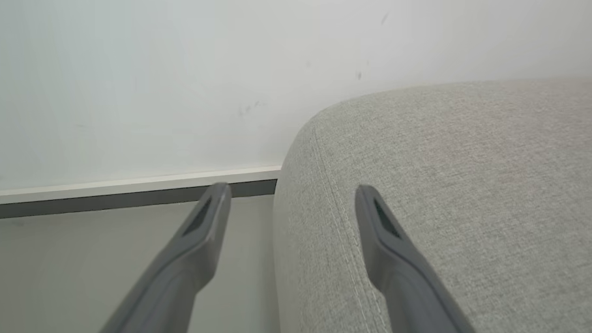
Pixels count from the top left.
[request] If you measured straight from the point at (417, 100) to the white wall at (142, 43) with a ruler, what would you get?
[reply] 40 cm
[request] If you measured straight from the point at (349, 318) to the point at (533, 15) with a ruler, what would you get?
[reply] 60 cm
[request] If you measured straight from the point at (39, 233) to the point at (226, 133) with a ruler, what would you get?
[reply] 41 cm
